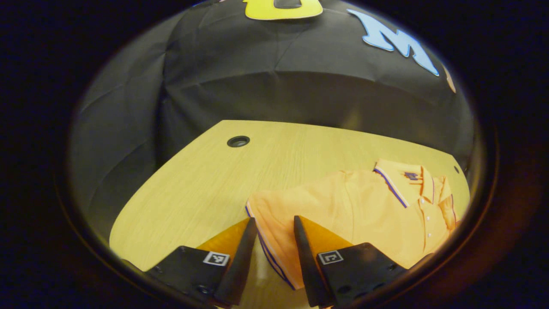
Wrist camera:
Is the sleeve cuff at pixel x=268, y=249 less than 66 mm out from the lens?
no
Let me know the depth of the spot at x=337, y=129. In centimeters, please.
35.9
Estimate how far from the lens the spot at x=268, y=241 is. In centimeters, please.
11.9
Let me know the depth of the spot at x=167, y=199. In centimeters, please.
16.4
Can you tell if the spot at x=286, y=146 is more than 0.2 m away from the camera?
yes
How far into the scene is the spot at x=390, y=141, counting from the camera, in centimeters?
30.3
